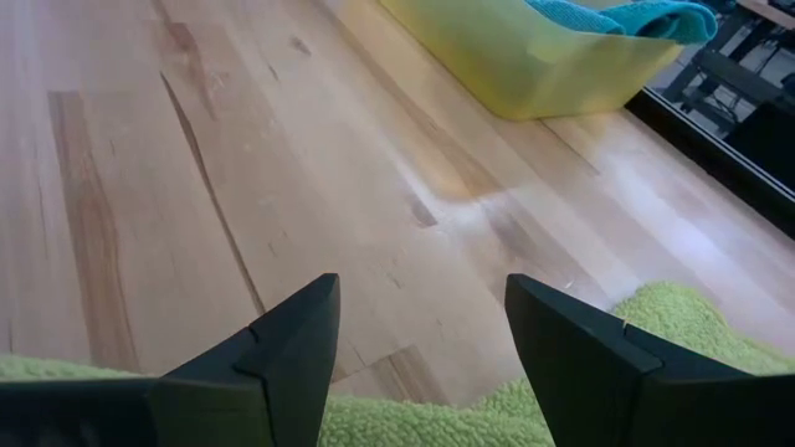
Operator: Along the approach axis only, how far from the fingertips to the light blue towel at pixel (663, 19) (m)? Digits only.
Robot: 0.202
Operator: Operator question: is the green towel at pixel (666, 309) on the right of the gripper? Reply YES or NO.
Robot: YES
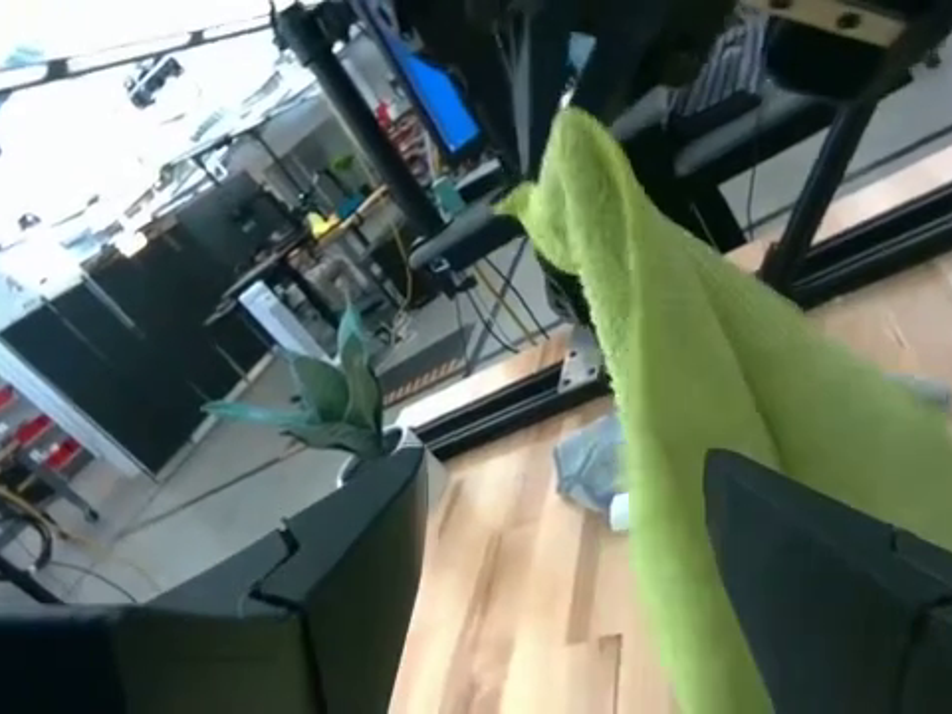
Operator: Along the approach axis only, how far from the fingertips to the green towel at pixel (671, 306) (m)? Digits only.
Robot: 0.036
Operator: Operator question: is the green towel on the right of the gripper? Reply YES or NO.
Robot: YES
